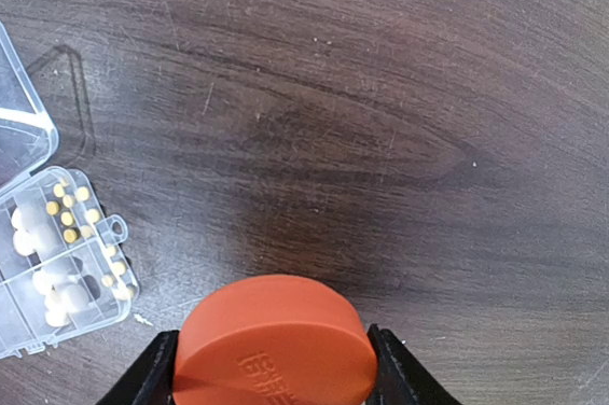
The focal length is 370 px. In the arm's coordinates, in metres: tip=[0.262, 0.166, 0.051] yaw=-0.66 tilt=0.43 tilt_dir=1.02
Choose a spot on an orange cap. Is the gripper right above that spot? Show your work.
Orange cap: at (275, 345)
Going straight down, the gripper lands at: (275, 350)
Offset right in the picture ≈ 0.000 m
Offset up in the picture ≈ 0.014 m
Picture right, in the arm's axes = (cos(yaw), sin(yaw)) = (cos(-0.66), sin(-0.66)) = (0.790, -0.613)
Picture up, in the arm's axes = (-sin(yaw), cos(yaw)) = (0.613, 0.790)
Move = offset right × picture right + offset up × picture up = 0.000 × (0.790, -0.613) + 0.014 × (0.613, 0.790) = (0.009, 0.011) m
New position = tip + move = (0.262, 0.166) + (0.009, 0.011) = (0.271, 0.177) m
Length of the move = √(0.009² + 0.011²) = 0.014 m
Lined up (within 0.02 m)? 0.014 < 0.02, so yes
